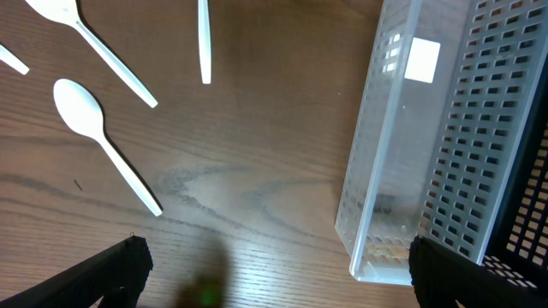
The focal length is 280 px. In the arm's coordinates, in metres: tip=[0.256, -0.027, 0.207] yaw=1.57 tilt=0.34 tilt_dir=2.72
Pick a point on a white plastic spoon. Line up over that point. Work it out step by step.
White plastic spoon: pixel (204, 37)
Where the gripper would land: (246, 156)
Gap right in the picture ≈ -0.043 m
Gap up in the picture ≈ 0.125 m
Picture right, in the arm's axes = (cos(yaw), sin(yaw)) = (cos(1.57), sin(1.57)) = (0.001, 1.000)
Picture up, in the arm's axes = (-sin(yaw), cos(yaw)) = (-1.000, 0.001)
Move = gap right * picture right + gap up * picture up = -0.043 * (0.001, 1.000) + 0.125 * (-1.000, 0.001) = (-0.125, -0.043) m
Goal = tip + move = (0.256, -0.027) + (-0.125, -0.043) = (0.131, -0.070) m
Length of the move = sqrt((-0.125)^2 + (-0.043)^2) = 0.132 m
Lined up to begin with (within 0.02 m)? 0.132 >= 0.02, so no
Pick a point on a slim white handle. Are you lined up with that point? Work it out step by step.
Slim white handle: pixel (113, 61)
Where the gripper would land: (246, 156)
Gap right in the picture ≈ -0.133 m
Gap up in the picture ≈ 0.099 m
Picture right, in the arm's axes = (cos(yaw), sin(yaw)) = (cos(1.57), sin(1.57)) = (0.001, 1.000)
Picture up, in the arm's axes = (-sin(yaw), cos(yaw)) = (-1.000, 0.001)
Move = gap right * picture right + gap up * picture up = -0.133 * (0.001, 1.000) + 0.099 * (-1.000, 0.001) = (-0.099, -0.133) m
Goal = tip + move = (0.256, -0.027) + (-0.099, -0.133) = (0.157, -0.160) m
Length of the move = sqrt((-0.099)^2 + (-0.133)^2) = 0.166 m
Lined up (within 0.02 m)? 0.166 >= 0.02, so no
